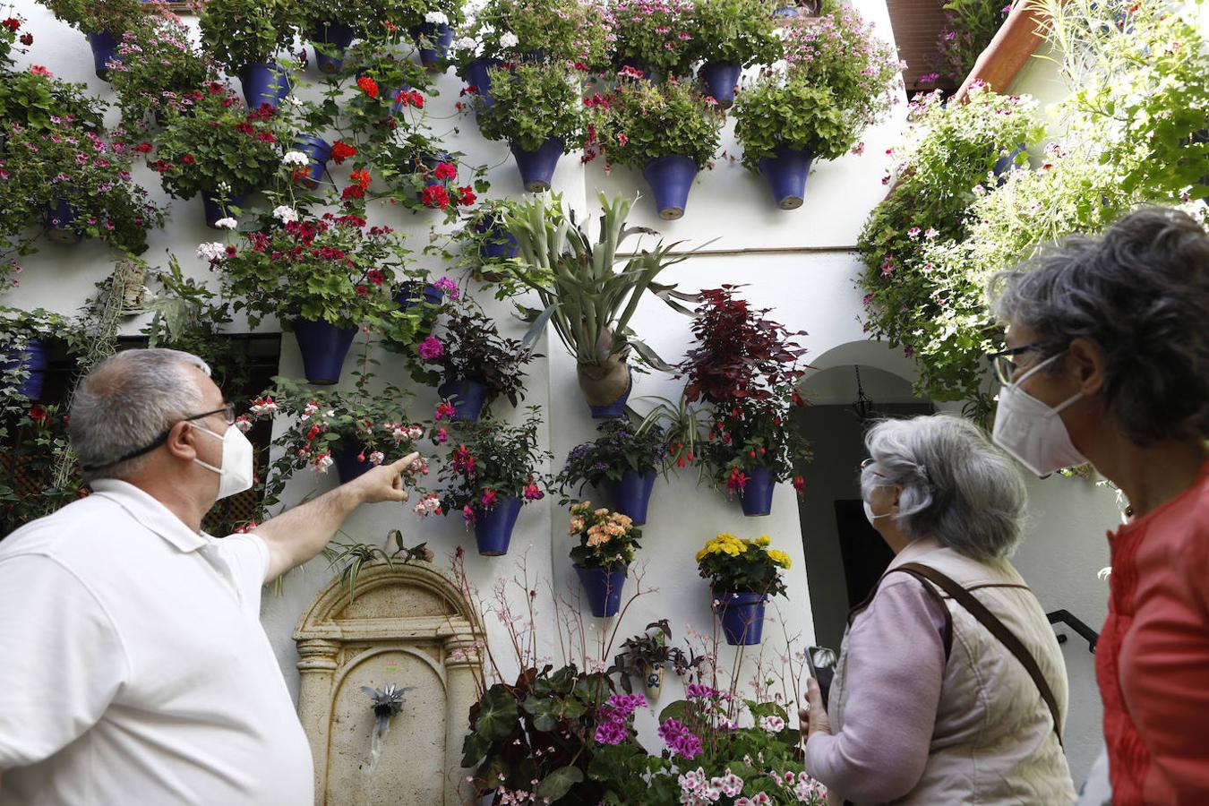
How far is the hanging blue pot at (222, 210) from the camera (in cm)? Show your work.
Edges: (202, 203), (244, 203)
Real span ~ 20.7 cm
Span in pixels = 244 - 202 = 42 px
Focal length ~ 880 px
Depth = focal length * real span / span in pixels = 880 * 20.7 / 42 = 433.7 cm
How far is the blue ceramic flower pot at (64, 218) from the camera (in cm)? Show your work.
Edges: (64, 197), (64, 243)
Real span ~ 22.3 cm
Span in pixels = 243 - 197 = 46 px
Depth = focal length * real span / span in pixels = 880 * 22.3 / 46 = 426.6 cm
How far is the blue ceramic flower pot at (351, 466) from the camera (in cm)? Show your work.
Edges: (339, 481), (374, 464)
Real span ~ 17.4 cm
Span in pixels = sqrt((374 - 339)**2 + (481 - 464)**2) = 39 px
Depth = focal length * real span / span in pixels = 880 * 17.4 / 39 = 392.6 cm
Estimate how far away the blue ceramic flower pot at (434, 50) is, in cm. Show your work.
Edges: (435, 23), (435, 69)
Real span ~ 25.4 cm
Span in pixels = 69 - 23 = 46 px
Depth = focal length * real span / span in pixels = 880 * 25.4 / 46 = 485.9 cm
